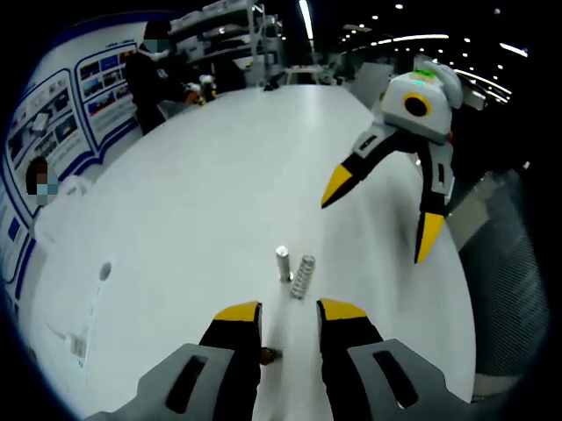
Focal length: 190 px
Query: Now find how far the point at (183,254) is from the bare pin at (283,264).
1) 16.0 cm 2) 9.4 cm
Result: 1
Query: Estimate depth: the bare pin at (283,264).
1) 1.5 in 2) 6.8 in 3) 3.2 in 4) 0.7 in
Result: 2
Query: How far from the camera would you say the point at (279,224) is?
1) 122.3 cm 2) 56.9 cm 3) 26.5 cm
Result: 3
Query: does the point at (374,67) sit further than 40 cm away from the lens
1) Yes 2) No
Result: 1
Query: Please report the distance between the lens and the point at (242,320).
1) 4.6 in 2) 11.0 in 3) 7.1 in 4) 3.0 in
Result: 4
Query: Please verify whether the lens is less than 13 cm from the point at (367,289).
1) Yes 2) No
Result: 2
